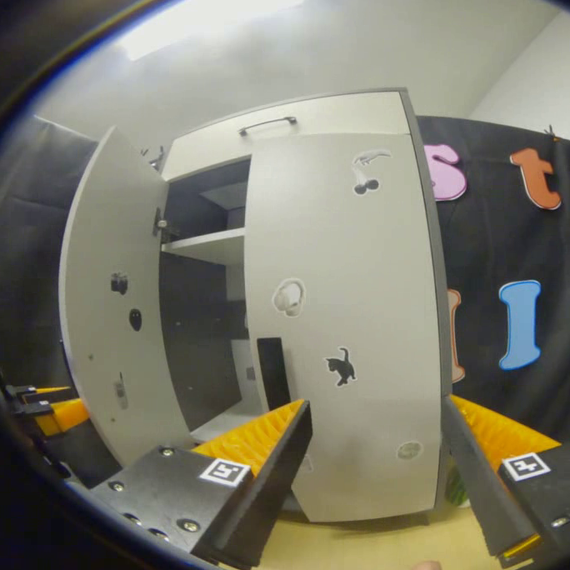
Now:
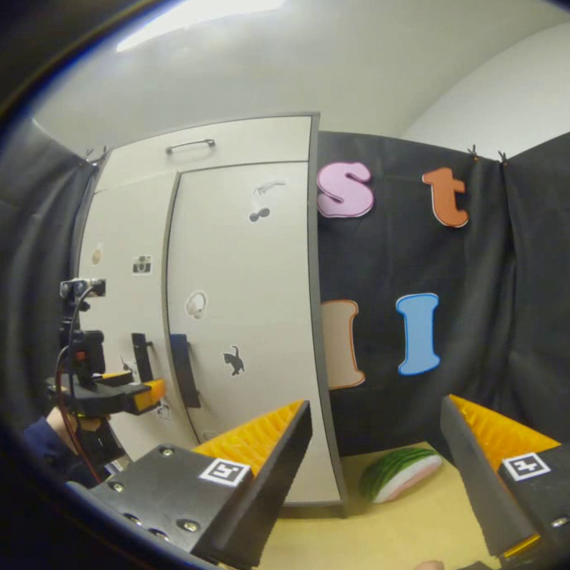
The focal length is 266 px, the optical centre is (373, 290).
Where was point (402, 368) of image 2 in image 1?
[503, 362]
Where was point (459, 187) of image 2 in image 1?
[547, 168]
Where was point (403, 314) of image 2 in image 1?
[506, 303]
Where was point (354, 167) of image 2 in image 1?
[440, 148]
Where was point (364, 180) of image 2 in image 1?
[453, 162]
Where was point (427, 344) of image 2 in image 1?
[529, 335]
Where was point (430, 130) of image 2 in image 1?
[497, 113]
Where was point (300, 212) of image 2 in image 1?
[411, 188]
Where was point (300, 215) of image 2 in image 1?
[412, 191]
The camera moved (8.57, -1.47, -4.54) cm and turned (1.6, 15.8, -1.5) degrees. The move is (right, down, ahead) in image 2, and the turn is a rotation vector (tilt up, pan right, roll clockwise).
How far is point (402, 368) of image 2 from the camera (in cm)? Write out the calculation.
Same point in image 1: (503, 362)
Lens distortion: too large to triangulate
Estimated depth: about 84.9 cm
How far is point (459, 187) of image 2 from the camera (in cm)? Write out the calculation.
Same point in image 1: (547, 168)
Lens distortion: too large to triangulate
Estimated depth: about 94.5 cm
